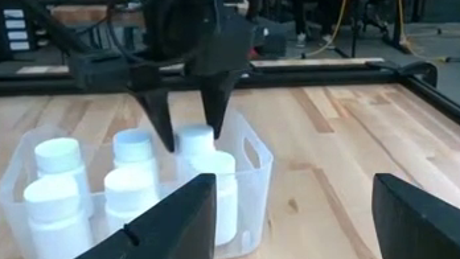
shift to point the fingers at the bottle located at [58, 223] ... 5.7 inches to the left, then 4.1 inches down
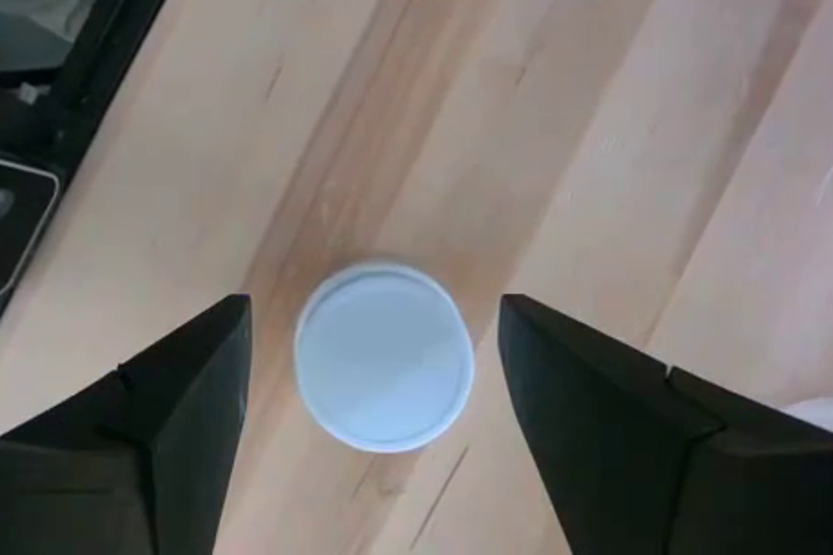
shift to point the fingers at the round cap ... 0.0 inches to the left, then 0.2 inches down
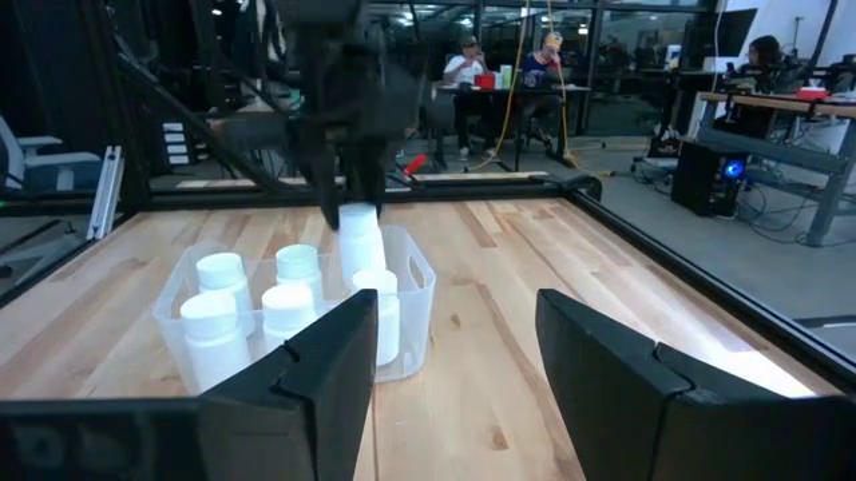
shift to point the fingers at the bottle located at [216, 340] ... 5.8 inches to the left, then 4.1 inches down
